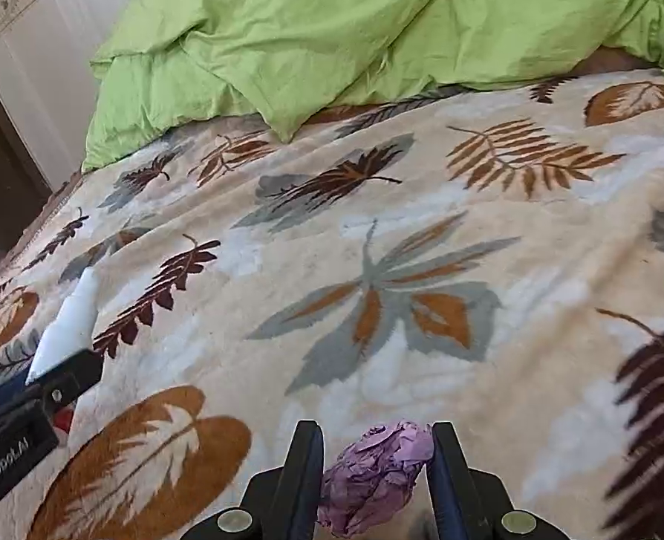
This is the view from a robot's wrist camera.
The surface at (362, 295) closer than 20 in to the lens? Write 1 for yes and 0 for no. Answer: 1
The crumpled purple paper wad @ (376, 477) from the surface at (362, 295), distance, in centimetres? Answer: About 17.9 cm
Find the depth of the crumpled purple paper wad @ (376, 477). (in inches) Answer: About 4.7 in
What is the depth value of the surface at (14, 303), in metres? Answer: About 0.470 m
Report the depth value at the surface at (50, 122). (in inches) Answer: About 42.2 in
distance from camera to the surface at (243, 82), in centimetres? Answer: About 54.5 cm
